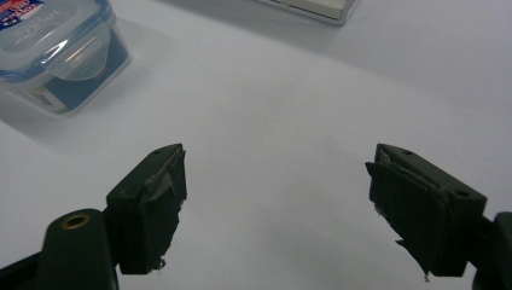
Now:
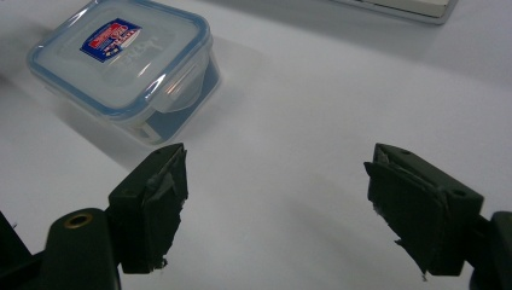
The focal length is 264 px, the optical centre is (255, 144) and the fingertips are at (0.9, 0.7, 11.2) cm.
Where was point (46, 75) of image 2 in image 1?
out of view
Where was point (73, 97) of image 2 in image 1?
out of view
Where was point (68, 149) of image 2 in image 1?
out of view
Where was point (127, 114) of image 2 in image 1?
[21, 76]
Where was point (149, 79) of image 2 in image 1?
[46, 47]
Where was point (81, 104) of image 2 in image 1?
out of view
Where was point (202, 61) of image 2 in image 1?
[103, 35]
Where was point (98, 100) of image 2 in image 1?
out of view
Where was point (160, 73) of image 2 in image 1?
[57, 42]
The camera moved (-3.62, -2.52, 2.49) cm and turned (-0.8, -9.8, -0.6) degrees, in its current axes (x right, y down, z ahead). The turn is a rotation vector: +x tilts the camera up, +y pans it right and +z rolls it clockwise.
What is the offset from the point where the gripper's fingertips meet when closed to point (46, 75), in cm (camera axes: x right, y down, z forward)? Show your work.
Same point in image 1: out of view, so can't triangulate
Estimated depth ≈ 17.5 cm
Right of the camera ≈ -14.1 cm
Down from the camera ≈ -4.7 cm
From the fingertips = (right, down, depth) - fingertips = (-14.1, -4.7, 17.5) - (0.9, 0.7, 11.2) = (-15.0, -5.4, 6.3) cm
Between the fingers? no
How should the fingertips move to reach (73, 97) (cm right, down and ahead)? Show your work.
Same point in image 1: out of view, so can't triangulate
Estimated depth ≈ 16.1 cm
Right of the camera ≈ -11.3 cm
Down from the camera ≈ -2.9 cm
From the fingertips = (right, down, depth) - fingertips = (-11.3, -2.9, 16.1) - (0.9, 0.7, 11.2) = (-12.2, -3.6, 4.9) cm
Between the fingers? no
